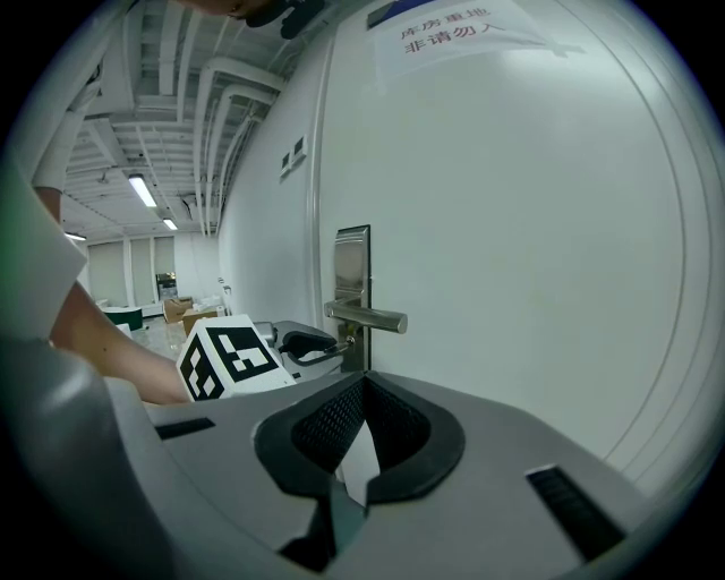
Tell me: the spot at (212, 227) or the spot at (308, 368), which is nearer the camera? Answer: the spot at (308, 368)
How far is the handle located at (368, 317) from where the picture was taken? Round it. Answer: 20 centimetres
If I'm looking through this camera, how far away is the spot at (360, 304)? Round it. Answer: 27 centimetres
Which is further off, the spot at (264, 213) or the spot at (489, 385)? Answer: the spot at (264, 213)
Between the spot at (313, 341) and the spot at (488, 152), what's closest to the camera? Answer: the spot at (488, 152)
How far is the spot at (308, 368) from the handle located at (368, 317)? Round it. Answer: 10 centimetres
How far is the spot at (212, 227) from the spot at (360, 304)? Round it. Answer: 537 centimetres
Can you estimate how far the spot at (264, 213) is from the spot at (488, 152)? Round it. Answer: 95 centimetres
